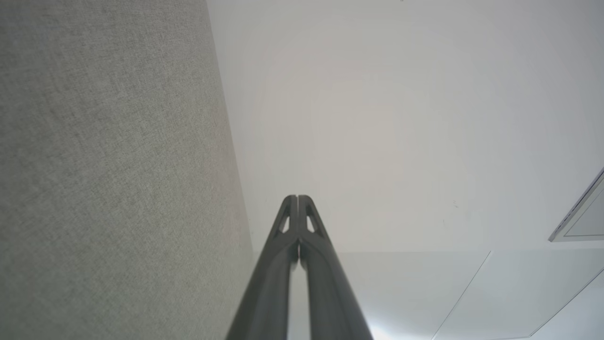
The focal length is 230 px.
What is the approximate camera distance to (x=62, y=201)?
13.0 cm

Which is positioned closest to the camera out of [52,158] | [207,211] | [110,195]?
[52,158]

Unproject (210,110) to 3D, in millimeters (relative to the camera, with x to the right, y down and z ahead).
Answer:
(-128, -75, 327)

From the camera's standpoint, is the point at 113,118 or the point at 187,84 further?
the point at 187,84

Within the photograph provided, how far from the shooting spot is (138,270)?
0.612 ft

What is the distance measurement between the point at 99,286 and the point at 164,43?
0.702 ft

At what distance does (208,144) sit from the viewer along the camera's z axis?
31.5cm

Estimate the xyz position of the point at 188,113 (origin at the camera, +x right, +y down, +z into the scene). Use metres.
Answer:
(-0.128, -0.057, 0.263)

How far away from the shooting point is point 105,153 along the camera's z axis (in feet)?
0.516

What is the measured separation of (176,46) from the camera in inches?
9.57

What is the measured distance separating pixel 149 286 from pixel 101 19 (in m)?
0.213

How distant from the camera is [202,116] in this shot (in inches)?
11.81

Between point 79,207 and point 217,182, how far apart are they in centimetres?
20.3

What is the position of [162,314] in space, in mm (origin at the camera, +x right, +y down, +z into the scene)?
(-133, 145, 217)

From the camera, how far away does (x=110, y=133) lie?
0.161 meters

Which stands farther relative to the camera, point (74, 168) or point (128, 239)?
point (128, 239)

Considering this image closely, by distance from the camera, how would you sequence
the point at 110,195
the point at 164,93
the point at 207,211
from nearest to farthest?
1. the point at 110,195
2. the point at 164,93
3. the point at 207,211

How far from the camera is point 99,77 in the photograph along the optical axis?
0.494 feet

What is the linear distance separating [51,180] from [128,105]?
0.076 metres

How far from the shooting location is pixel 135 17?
0.181m

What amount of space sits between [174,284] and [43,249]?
13.9cm

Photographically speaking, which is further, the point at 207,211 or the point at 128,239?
the point at 207,211

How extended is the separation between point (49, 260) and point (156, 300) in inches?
4.40
